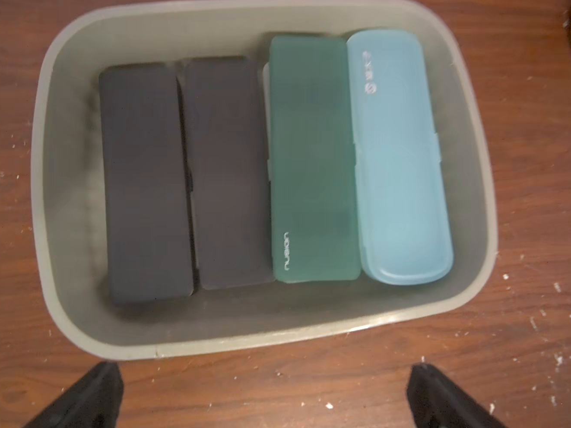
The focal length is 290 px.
Does the width of the blue case at [403, 212] exceed 0.04 m? Write 1 for yes and 0 for no. -> 1
Please check if the green case at [311, 125]'s width goes beyond 0.05 m. Write 1 for yes and 0 for no. -> 1
Whats the length of the green case at [311, 125]
Measure in metres. Just the number. -> 0.200
What distance separates the storage box from the camera? Measure in metres. Just the number. -> 0.247
Please, the length of the blue case at [403, 212]? Measure in metres. Just the number. -> 0.218
